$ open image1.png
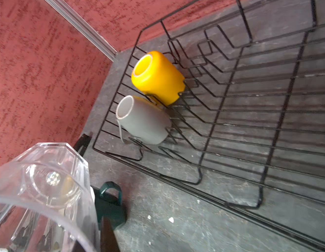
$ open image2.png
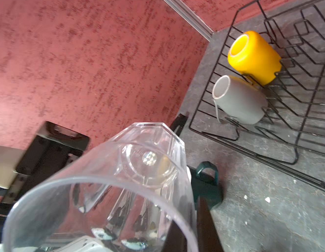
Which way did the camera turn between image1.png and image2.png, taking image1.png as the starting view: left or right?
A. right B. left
B
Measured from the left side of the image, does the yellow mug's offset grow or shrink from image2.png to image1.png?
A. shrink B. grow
A
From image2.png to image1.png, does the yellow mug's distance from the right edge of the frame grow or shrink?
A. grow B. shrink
A
